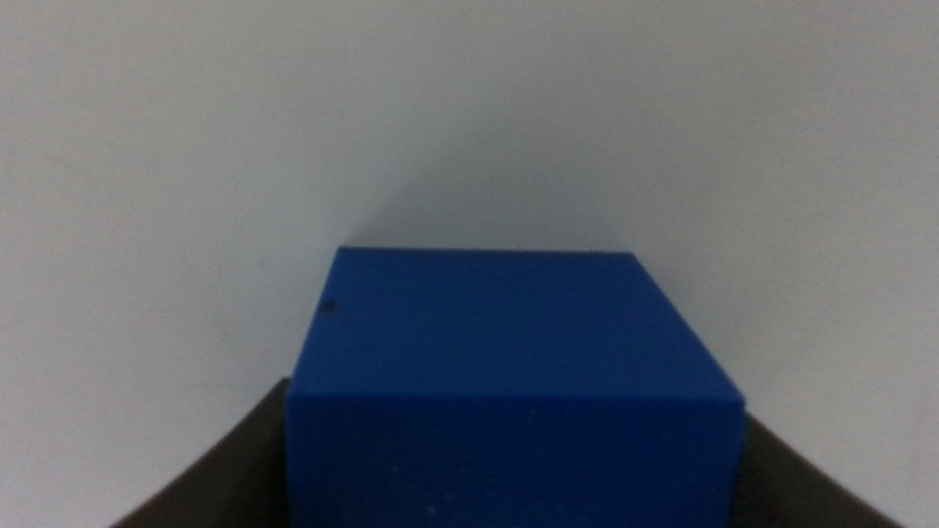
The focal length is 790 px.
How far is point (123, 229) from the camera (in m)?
0.142
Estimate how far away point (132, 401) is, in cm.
15.3
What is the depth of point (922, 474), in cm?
15.9
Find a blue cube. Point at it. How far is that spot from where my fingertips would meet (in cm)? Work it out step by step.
Where the fingertips would meet: pixel (493, 439), depth ≈ 11.9 cm
Blue cube: pixel (513, 380), depth ≈ 9.5 cm
Ahead = object depth − fingertip depth = 9.5 − 11.9 = -2.4 cm
Right of the fingertips ≈ 0.1 cm
Down from the fingertips ≈ -1.3 cm
Total distance = √(ahead² + right² + down²) = √((-2.4)² + 0.1² + (-1.3)²) = 2.7 cm
